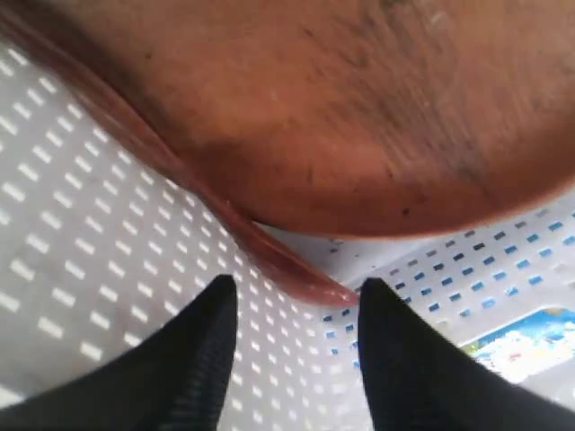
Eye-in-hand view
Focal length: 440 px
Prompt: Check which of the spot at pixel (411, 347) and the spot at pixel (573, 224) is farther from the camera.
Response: the spot at pixel (573, 224)

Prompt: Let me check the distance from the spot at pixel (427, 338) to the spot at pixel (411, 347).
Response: ~0.2 inches

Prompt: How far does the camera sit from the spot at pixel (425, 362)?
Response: ~3.0 inches

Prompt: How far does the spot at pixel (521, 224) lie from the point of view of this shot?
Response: ~7.9 inches

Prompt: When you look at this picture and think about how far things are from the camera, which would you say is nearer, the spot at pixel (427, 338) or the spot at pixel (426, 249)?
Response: the spot at pixel (427, 338)

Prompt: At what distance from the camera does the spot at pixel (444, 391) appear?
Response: ~2.6 inches

